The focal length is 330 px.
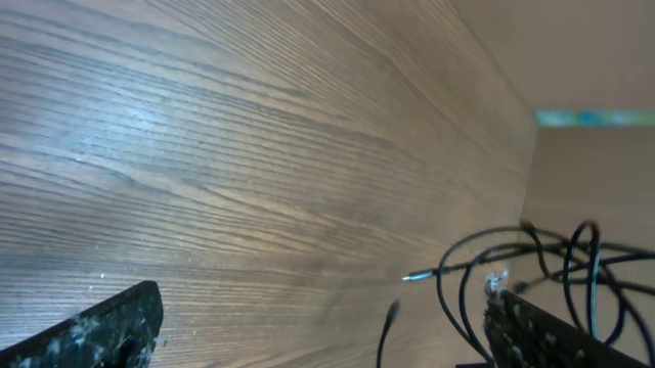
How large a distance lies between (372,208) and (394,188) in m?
0.053

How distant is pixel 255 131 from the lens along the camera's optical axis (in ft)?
1.048

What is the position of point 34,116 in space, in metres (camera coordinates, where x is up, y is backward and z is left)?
(0.044, -0.212, 0.189)

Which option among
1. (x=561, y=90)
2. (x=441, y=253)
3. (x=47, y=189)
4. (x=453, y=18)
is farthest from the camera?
(x=561, y=90)

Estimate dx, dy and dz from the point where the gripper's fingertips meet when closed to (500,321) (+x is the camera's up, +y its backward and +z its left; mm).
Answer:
(-3, 7, -47)

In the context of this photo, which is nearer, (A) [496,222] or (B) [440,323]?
(B) [440,323]

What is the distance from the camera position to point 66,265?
23.1cm

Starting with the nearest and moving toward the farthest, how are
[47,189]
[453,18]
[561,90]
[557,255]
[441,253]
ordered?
[47,189]
[453,18]
[441,253]
[561,90]
[557,255]

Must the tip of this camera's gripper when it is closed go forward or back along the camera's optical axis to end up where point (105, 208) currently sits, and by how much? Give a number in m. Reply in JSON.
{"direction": "forward", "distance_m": 0.148}

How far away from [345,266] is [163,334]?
220 millimetres

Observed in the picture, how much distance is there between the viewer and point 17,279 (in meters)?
0.215

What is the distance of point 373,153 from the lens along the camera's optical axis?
0.439 metres

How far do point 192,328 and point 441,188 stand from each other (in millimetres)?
435

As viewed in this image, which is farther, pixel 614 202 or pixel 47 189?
pixel 614 202

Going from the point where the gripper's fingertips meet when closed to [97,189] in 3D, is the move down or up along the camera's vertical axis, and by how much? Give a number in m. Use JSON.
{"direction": "up", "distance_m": 0.030}

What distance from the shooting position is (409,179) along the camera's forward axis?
50.3cm

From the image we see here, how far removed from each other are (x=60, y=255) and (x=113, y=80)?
0.421 feet

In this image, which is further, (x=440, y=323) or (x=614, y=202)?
(x=614, y=202)

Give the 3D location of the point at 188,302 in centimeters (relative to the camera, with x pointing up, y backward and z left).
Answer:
(-10.4, -29.4, 12.4)

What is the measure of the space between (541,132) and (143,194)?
0.956m

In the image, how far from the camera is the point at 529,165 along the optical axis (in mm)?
862

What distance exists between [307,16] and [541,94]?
64.8cm

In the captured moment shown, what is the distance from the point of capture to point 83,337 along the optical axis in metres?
0.065

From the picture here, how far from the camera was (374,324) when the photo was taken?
48.2cm

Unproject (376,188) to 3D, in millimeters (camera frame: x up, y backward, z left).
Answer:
(-5, -450, -64)

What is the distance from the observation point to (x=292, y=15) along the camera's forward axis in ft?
1.092

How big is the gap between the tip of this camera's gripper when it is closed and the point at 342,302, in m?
0.356
